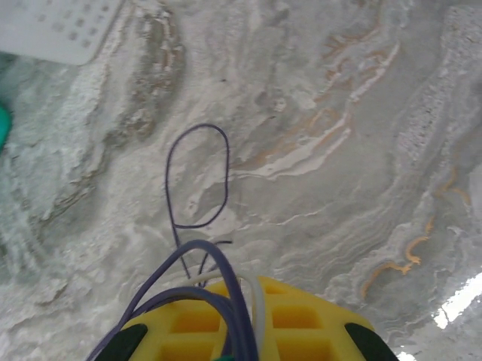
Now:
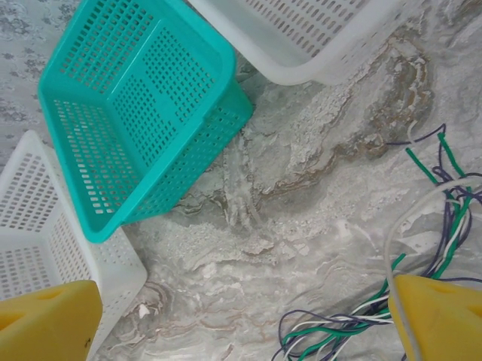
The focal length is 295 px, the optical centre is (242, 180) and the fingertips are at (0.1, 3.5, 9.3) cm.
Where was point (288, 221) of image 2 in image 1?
[75, 245]
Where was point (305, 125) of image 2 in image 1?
[70, 121]
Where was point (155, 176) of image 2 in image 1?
out of view
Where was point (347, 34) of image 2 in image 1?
out of view
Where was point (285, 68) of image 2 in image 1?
out of view
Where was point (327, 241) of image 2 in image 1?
[120, 256]
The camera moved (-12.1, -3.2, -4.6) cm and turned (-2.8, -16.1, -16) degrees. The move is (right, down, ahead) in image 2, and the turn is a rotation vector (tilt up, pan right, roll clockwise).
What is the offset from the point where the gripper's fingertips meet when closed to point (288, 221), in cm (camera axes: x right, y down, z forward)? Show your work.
Same point in image 1: (75, 245)
Lens distortion: small
With the camera's turn undone = (75, 245) rotated by (2.8, 16.1, 16) degrees = (164, 192)
Shift in x = 164 - 288 = -124 px
Pixels from centre = 164 - 242 = -78 px
Depth = (focal length · move right - pixels from centre · move ahead) / shift = (295 · (-12.1) - (-78) · (-4.6)) / (-124) = (-3569.5 - 358.8) / (-124) = -3928.3 / (-124) = 31.7 cm
Right of the camera = (x - centre x) · depth / focal length = (288 - 242) · 31.7 / 295 = 4.9 cm
Down from the camera = (y - centre y) · depth / focal length = (221 - 180) · 31.7 / 295 = 4.4 cm
From the fingertips = (right, down, depth) - fingertips = (4.9, 4.4, 31.7) - (0.1, 3.5, 9.3) = (4.8, 0.9, 22.4) cm
Would closing now pinch that exact spot? no
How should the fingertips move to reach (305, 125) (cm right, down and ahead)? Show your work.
Same point in image 1: (70, 121)
Lens distortion: small
With the camera's turn undone = (70, 121) rotated by (2.8, 16.1, 16) degrees = (187, 82)
Shift in x = 187 - 305 = -118 px
Pixels from centre = 187 - 242 = -55 px
Depth = (focal length · move right - pixels from centre · move ahead) / shift = (295 · (-12.1) - (-55) · (-4.6)) / (-118) = (-3569.5 - 253) / (-118) = -3822.5 / (-118) = 32.4 cm
Right of the camera = (x - centre x) · depth / focal length = (305 - 242) · 32.4 / 295 = 6.9 cm
Down from the camera = (y - centre y) · depth / focal length = (125 - 180) · 32.4 / 295 = -6.0 cm
From the fingertips = (right, down, depth) - fingertips = (6.9, -6.0, 32.4) - (0.1, 3.5, 9.3) = (6.8, -9.5, 23.1) cm
Would closing now pinch that exact spot? no
